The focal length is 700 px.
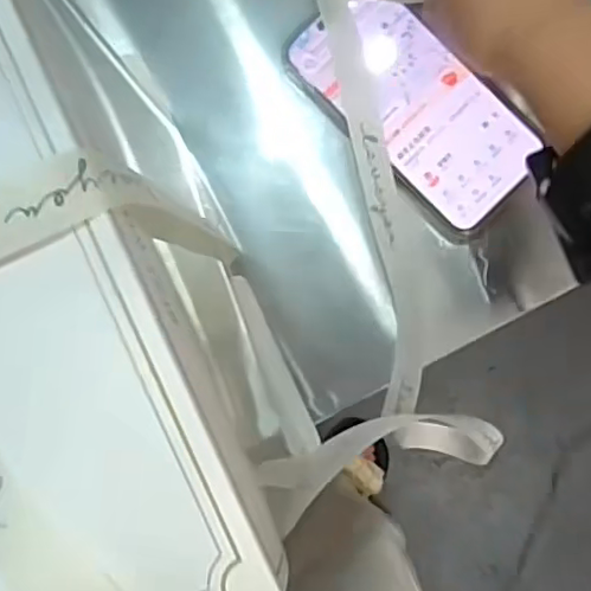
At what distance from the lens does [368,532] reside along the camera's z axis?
0.759 m

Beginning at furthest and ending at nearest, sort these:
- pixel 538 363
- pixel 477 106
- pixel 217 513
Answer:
pixel 538 363 > pixel 477 106 > pixel 217 513

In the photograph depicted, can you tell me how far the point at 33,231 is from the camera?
0.200 m

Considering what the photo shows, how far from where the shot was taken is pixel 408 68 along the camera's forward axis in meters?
0.426

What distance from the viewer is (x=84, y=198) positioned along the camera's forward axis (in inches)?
7.93

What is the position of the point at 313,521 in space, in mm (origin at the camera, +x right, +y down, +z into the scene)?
(20, 247, 767)

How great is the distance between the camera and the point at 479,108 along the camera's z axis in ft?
1.386

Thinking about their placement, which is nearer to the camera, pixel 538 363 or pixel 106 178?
pixel 106 178

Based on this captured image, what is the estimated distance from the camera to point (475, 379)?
49.88 inches

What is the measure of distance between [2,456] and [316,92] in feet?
0.986

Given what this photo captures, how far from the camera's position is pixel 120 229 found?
207 mm

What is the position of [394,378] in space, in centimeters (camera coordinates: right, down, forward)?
(6.2, 5.1, 43.6)

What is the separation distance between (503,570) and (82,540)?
113.9 cm

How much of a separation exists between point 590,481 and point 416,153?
86.3 cm

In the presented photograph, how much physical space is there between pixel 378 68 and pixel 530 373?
2.993ft

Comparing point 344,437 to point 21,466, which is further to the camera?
point 344,437

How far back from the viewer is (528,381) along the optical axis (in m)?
1.189

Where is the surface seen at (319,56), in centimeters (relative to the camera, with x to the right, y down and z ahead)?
(1.4, -14.5, 42.9)

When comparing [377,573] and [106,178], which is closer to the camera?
[106,178]

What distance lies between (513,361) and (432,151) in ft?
2.904

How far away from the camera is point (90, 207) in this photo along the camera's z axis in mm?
202

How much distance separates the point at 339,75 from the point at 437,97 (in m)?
0.061

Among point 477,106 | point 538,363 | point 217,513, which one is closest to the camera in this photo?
point 217,513
